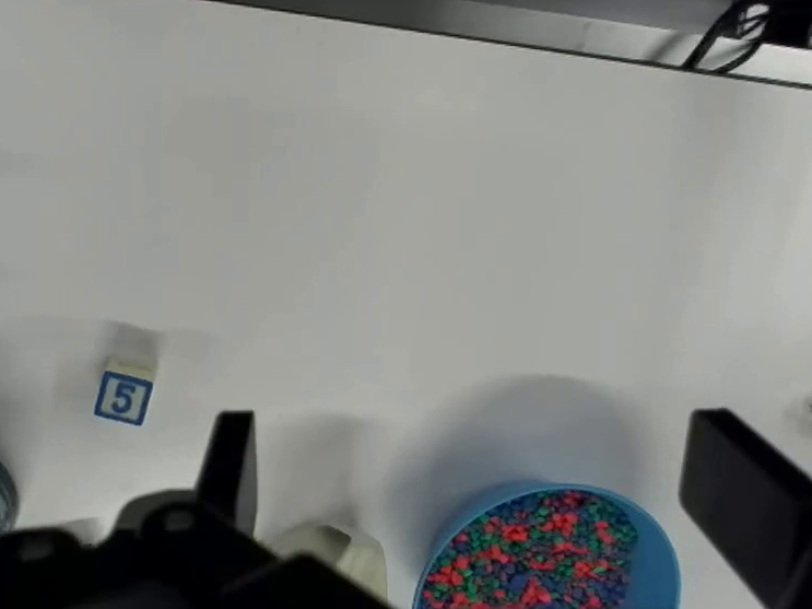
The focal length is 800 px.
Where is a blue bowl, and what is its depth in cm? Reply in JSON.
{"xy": [654, 570], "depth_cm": 52.2}
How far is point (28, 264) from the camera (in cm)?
47.6
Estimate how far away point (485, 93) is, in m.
0.475
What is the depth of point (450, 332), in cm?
51.5
